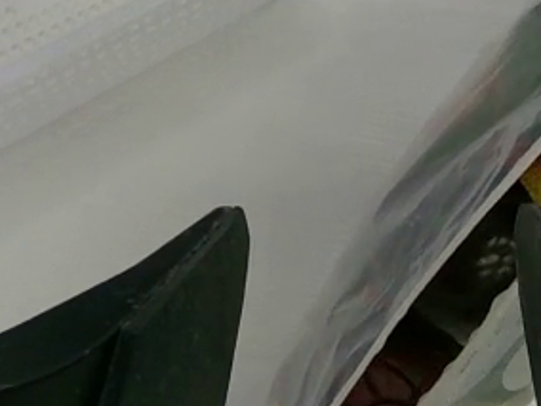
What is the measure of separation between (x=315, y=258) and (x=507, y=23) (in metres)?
0.222

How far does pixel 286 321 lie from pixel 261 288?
0.024 meters

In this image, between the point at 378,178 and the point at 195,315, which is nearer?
the point at 195,315

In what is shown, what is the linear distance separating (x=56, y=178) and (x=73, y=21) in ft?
0.382

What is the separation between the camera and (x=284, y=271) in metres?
0.440

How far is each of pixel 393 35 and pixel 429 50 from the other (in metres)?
0.028

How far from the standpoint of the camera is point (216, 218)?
0.469 ft

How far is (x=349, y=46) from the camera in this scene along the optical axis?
50.3 cm

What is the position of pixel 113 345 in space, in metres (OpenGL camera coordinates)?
(-0.017, -0.015, -0.086)

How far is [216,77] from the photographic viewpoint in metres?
0.498

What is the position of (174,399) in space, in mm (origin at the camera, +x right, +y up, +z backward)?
(-12, -26, -105)

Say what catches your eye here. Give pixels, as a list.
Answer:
- fake food (393, 405)

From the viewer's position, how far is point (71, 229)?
1.504 feet

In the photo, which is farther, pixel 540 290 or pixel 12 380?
pixel 540 290

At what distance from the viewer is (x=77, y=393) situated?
75 mm

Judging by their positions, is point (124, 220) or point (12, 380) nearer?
point (12, 380)

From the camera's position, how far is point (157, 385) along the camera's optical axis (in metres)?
0.098

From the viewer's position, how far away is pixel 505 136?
0.180m
